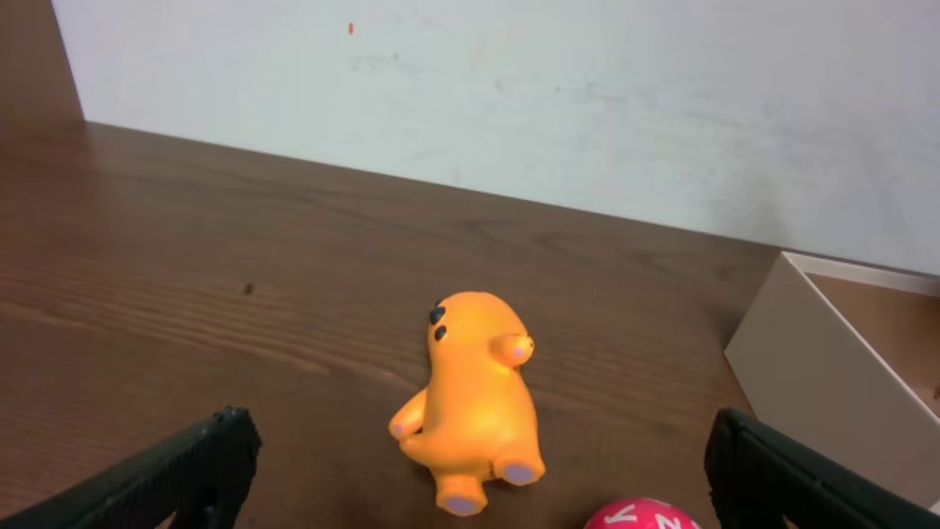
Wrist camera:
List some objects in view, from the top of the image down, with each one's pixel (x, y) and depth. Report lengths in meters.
white box: [840, 359], 0.272 m
orange toy figure: [473, 422], 0.228 m

